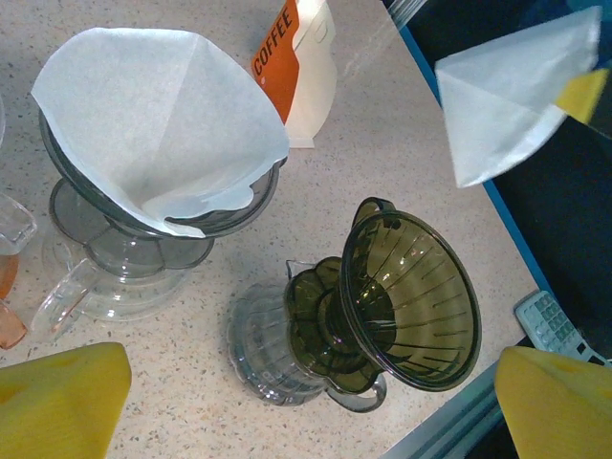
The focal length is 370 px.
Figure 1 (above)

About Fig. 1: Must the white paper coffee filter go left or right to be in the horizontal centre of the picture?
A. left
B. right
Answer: B
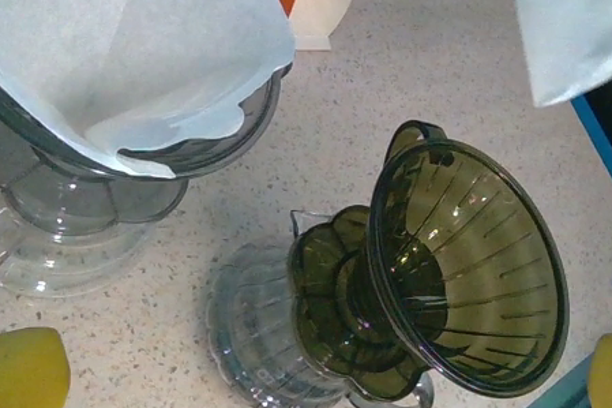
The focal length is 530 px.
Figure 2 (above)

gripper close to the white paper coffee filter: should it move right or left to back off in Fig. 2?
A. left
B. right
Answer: B
